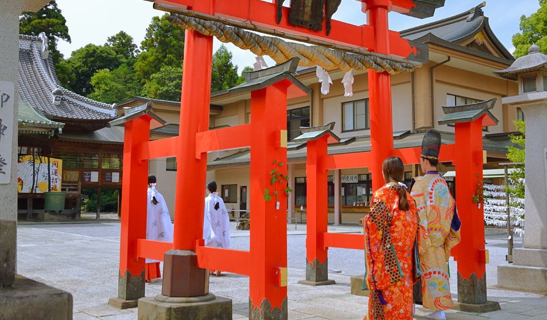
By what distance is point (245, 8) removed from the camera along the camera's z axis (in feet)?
18.5

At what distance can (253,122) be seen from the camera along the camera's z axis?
4284 millimetres

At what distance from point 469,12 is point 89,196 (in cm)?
2518

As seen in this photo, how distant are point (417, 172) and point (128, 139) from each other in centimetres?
1322

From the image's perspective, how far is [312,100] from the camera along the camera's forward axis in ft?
72.3

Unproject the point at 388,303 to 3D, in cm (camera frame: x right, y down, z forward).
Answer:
(97, 121, 435)

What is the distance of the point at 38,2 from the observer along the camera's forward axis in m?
3.85

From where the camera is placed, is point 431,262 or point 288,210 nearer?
point 431,262

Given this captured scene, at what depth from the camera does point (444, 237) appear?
17.4 feet

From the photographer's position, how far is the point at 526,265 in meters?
7.03

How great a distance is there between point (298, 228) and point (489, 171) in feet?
27.8

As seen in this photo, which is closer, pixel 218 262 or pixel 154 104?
pixel 218 262

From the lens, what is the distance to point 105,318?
515 cm

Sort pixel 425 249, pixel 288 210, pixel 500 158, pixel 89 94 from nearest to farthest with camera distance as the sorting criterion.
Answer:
pixel 425 249 < pixel 500 158 < pixel 288 210 < pixel 89 94

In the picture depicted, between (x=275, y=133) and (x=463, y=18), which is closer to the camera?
(x=275, y=133)

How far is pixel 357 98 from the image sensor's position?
2050cm

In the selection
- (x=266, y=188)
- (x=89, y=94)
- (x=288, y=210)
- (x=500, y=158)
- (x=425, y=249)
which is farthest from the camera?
(x=89, y=94)

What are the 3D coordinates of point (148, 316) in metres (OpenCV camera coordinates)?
(-1.17, 1.46, 4.80)

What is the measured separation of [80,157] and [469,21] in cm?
1772

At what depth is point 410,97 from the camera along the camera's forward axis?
1845 centimetres

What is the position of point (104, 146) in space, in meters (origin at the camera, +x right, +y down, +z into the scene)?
(-7.57, -0.62, 22.68)

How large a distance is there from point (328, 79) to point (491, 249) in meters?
8.05

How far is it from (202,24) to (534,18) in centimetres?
2410
